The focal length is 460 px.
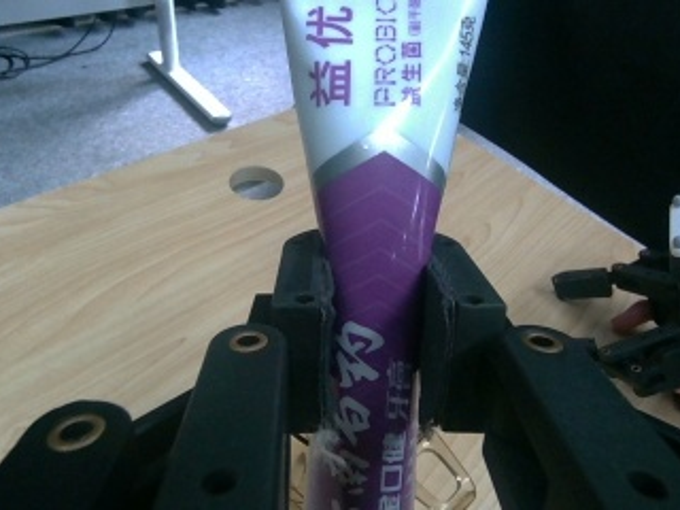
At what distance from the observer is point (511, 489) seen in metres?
0.07

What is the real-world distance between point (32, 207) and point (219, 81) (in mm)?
1474

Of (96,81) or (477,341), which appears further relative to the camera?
(96,81)

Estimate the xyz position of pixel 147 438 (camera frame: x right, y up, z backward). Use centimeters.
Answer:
(-2.7, -2.6, -6.4)

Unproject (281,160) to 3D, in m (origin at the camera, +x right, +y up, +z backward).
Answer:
(-0.058, 0.093, -0.453)

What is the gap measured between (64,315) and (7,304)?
0.129 ft

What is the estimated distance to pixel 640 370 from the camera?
0.923 feet

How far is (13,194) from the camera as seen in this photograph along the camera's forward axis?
1.17 meters

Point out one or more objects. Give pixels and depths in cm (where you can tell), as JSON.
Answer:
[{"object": "toothpaste tube", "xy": [375, 256], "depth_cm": 8.5}, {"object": "glass mug", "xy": [445, 472]}]

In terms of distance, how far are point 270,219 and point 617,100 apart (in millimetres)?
1031

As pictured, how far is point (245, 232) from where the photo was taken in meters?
0.38

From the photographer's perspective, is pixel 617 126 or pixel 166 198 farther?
pixel 617 126

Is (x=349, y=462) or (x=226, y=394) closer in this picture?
(x=226, y=394)

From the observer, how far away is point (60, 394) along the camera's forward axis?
0.27m

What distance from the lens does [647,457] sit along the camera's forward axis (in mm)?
51

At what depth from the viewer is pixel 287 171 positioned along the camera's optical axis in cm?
44.4

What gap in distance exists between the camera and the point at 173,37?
1557 mm

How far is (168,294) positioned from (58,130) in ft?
4.34
